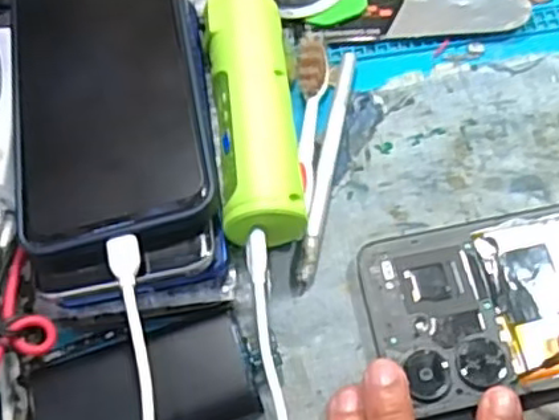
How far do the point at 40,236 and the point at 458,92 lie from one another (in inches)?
8.07

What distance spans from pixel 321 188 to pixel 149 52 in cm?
9.8

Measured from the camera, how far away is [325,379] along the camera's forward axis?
1.030 ft

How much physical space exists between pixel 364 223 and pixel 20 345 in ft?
0.499

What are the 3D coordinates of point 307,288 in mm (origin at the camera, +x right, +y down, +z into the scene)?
(12, 34, 333)

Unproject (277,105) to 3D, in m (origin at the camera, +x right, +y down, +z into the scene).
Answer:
(-0.001, -0.046, 0.335)

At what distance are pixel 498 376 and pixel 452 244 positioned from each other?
0.198ft

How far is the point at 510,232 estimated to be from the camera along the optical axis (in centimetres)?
32.9

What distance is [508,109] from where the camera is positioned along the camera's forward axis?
0.365 meters

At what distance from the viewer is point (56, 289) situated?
0.313 metres

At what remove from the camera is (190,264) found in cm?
30.8

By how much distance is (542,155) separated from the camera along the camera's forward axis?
0.353 metres

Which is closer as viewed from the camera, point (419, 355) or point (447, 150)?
point (419, 355)

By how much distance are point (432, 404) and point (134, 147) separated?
0.158 metres

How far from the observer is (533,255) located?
324 mm

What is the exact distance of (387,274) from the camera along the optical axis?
0.328 m

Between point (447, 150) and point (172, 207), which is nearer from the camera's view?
point (172, 207)

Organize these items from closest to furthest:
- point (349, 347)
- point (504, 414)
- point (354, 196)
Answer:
1. point (504, 414)
2. point (349, 347)
3. point (354, 196)

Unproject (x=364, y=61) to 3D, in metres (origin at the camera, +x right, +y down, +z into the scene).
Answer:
(0.043, -0.075, 0.383)

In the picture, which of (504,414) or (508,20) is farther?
(508,20)

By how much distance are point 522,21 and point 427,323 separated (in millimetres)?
170

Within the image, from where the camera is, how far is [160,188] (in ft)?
1.027

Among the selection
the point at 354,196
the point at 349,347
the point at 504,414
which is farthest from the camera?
the point at 354,196
